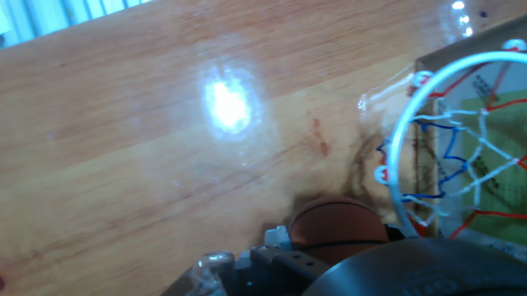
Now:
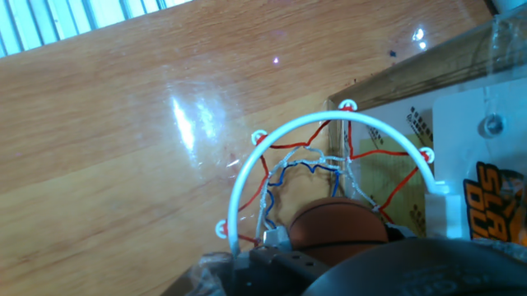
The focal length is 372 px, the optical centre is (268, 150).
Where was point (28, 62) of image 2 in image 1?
[113, 25]
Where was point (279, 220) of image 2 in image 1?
[364, 187]
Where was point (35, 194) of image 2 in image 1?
[123, 159]
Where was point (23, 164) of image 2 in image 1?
[110, 128]
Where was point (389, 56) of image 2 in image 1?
[479, 16]
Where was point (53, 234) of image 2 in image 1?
[140, 199]
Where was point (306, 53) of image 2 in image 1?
[394, 13]
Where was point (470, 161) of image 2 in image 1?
out of view
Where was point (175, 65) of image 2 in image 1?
[259, 27]
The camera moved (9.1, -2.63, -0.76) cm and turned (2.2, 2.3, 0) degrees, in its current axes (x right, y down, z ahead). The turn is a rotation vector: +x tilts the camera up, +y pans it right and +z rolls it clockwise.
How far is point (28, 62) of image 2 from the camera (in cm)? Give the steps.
Same point in image 1: (113, 25)
Lens distortion: small
Corrected for the turn = (113, 25) rotated by (-2.2, -2.3, 0) degrees = (97, 39)
Parallax in x = 97 - 28 = 69 px
Pixels from centre = 97 - 268 = -171 px
Depth = (focal length * move right - pixels from centre * move ahead) / parallax = (372 * 9.1 - (-171) * (-0.76)) / 69 = (3385.2 - 129.96) / 69 = 3255.24 / 69 = 47.2 cm
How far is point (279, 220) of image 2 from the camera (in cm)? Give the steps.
Same point in image 1: (364, 187)
Lens distortion: small
Corrected for the turn = (364, 187) rotated by (-2.2, -2.3, 0) degrees = (349, 201)
Parallax in x = 349 - 279 = 70 px
Pixels from centre = 349 - 268 = 81 px
Depth = (focal length * move right - pixels from centre * move ahead) / parallax = (372 * 9.1 - 81 * (-0.76)) / 70 = (3385.2 - (-61.56)) / 70 = 3446.76 / 70 = 49.2 cm
